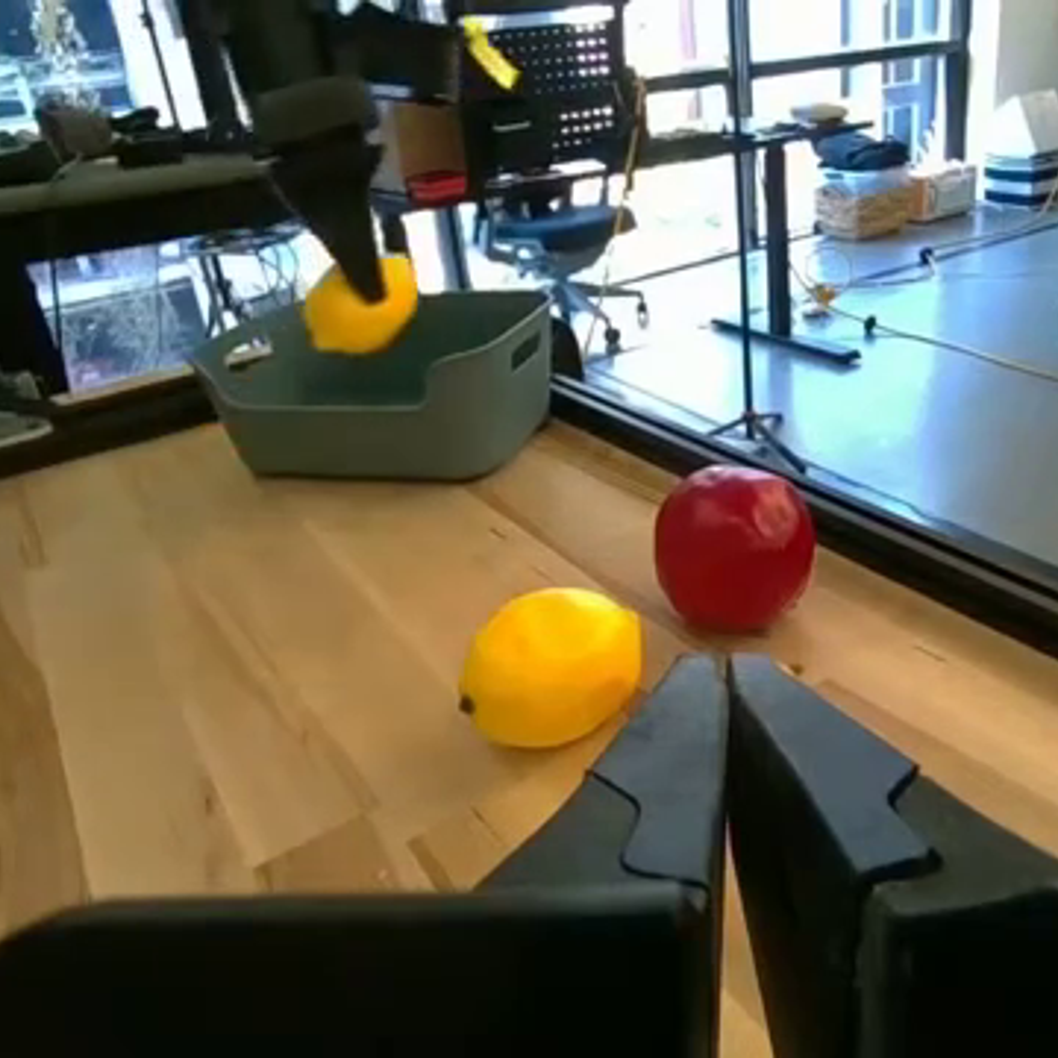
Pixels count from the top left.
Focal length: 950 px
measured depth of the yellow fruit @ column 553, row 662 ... 31.7cm
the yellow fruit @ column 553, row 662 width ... 5.9cm
